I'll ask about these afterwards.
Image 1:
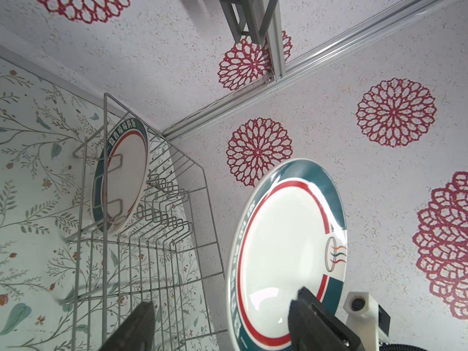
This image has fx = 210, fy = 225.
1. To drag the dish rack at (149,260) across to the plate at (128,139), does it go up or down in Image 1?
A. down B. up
B
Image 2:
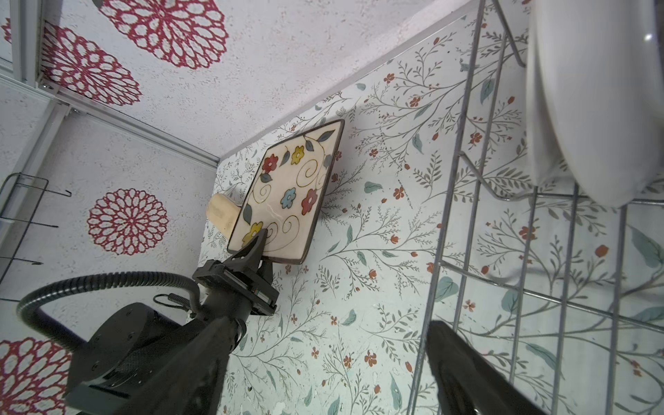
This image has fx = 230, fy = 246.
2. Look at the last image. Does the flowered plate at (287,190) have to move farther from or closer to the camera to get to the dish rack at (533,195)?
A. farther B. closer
B
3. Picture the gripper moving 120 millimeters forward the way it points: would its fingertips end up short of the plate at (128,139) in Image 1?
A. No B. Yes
B
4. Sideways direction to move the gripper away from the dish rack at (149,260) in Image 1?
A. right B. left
A
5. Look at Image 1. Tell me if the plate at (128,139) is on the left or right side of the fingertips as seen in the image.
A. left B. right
A
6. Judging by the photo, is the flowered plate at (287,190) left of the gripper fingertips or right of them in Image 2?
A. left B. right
A
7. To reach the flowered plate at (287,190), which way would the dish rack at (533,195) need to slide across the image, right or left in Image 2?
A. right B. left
B
